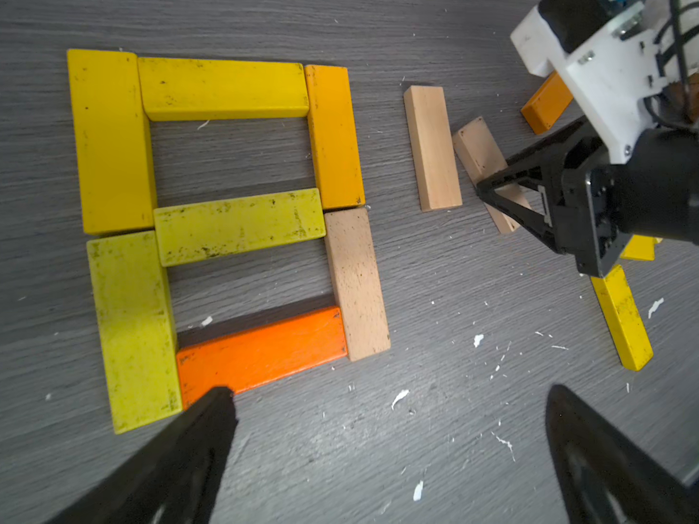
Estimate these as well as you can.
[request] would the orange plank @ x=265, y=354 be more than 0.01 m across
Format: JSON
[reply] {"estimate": true}
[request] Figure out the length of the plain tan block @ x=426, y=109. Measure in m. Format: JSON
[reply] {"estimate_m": 0.089}
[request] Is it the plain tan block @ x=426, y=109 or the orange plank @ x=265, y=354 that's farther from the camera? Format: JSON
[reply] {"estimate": "plain tan block"}
